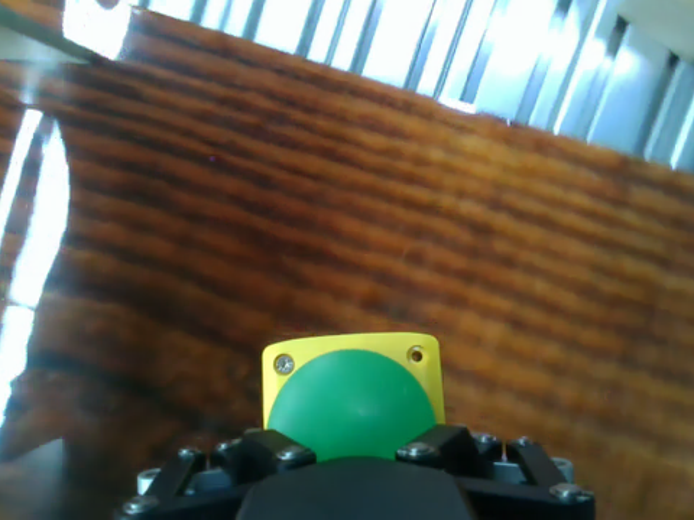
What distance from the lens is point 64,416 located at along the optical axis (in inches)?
21.67

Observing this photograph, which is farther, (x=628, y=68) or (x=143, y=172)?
(x=143, y=172)

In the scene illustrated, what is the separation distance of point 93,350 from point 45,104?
20.1cm

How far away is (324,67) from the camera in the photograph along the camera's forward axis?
19.84 inches

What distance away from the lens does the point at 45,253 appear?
0.54 metres

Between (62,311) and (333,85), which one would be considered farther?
(62,311)

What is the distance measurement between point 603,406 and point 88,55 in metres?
0.48

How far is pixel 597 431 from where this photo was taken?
50.7cm

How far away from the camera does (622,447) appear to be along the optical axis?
50.6 cm

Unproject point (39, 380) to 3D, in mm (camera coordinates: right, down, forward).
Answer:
(-253, 99, 550)

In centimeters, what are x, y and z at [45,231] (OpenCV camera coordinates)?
(-24.3, -2.3, 53.8)

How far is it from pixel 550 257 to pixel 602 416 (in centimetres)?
13.1

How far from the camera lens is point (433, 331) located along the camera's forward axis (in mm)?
514

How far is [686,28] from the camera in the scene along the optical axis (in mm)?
473

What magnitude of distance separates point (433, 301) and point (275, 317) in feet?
0.41

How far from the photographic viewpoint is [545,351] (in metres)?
0.51

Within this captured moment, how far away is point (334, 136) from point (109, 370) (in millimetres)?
265

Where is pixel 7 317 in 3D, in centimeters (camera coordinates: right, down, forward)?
(-27.8, 4.7, 54.8)

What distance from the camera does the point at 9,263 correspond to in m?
0.54

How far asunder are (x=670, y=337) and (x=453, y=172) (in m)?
0.21
